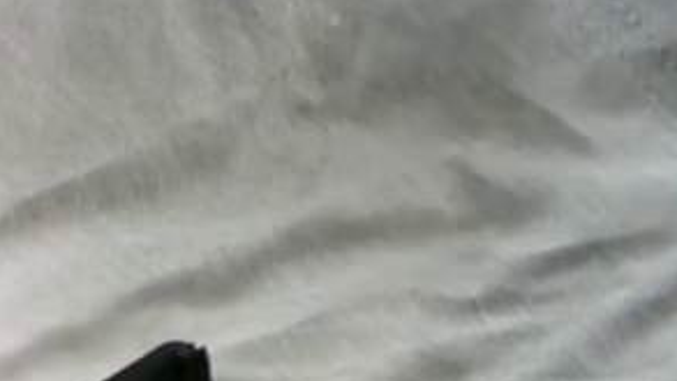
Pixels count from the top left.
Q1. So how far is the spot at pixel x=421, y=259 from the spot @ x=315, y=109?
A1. It's about 3.9 cm.

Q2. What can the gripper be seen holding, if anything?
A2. Nothing that can be seen

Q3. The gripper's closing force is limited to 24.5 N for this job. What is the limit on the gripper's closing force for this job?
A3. The closing force is limited to 24.5 N.

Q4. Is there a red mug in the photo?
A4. No, there is no red mug in view.

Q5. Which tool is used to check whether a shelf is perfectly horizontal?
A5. A spirit level

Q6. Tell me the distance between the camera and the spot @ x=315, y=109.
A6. 15.1 cm from the camera.

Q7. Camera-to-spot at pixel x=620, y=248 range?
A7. The spot at pixel x=620, y=248 sits about 13.6 cm away.

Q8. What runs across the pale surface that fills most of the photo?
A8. Soft folds or ridges

